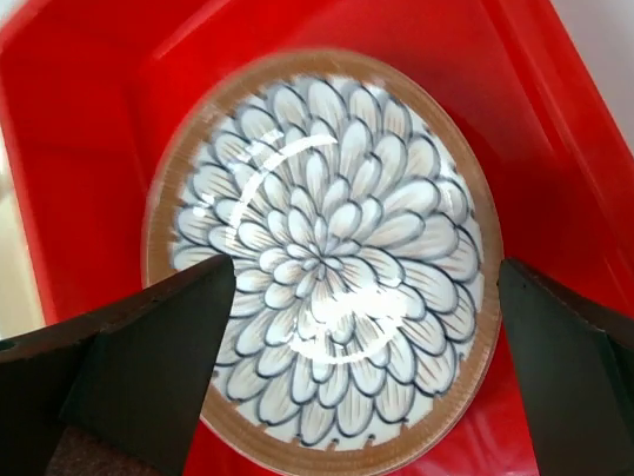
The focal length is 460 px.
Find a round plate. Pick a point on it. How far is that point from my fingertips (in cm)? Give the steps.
Where the fingertips would meet: at (363, 268), depth ≈ 14.9 cm
Round plate: at (318, 170), depth ≈ 25.1 cm
Ahead = object depth − fingertip depth = 25.1 − 14.9 = 10.2 cm
Right of the fingertips ≈ -2.9 cm
Down from the fingertips ≈ -4.0 cm
Straight-line distance = √(ahead² + right² + down²) = √(10.2² + (-2.9)² + (-4.0)²) = 11.3 cm
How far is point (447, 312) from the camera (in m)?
0.211
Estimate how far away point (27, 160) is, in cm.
27.0
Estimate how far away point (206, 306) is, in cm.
12.7
